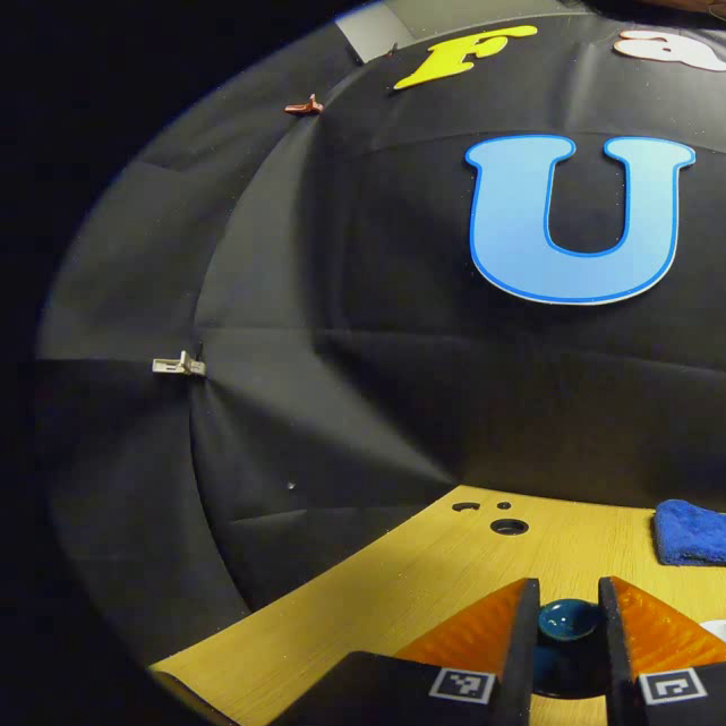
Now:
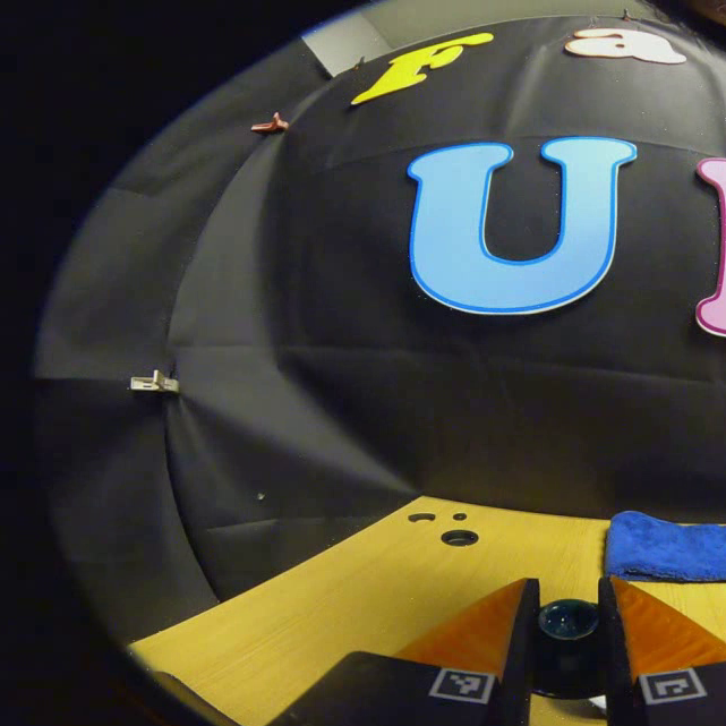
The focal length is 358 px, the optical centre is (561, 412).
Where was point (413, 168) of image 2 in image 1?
[471, 154]
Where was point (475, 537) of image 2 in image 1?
[524, 526]
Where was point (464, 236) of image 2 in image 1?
[528, 225]
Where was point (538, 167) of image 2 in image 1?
[601, 163]
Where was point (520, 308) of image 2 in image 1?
[584, 299]
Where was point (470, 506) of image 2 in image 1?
[512, 495]
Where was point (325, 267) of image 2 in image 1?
[371, 250]
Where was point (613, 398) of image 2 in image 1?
[667, 390]
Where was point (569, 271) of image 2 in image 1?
[633, 265]
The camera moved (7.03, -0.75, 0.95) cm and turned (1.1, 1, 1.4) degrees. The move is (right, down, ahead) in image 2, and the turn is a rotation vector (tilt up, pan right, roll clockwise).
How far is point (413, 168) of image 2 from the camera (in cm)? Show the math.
Match in image 1: (471, 154)
Lens distortion: too large to triangulate
Estimated depth ≈ 39.1 cm
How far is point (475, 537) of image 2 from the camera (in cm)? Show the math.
Match in image 1: (524, 526)
Lens distortion: too large to triangulate
Estimated depth ≈ 49.7 cm
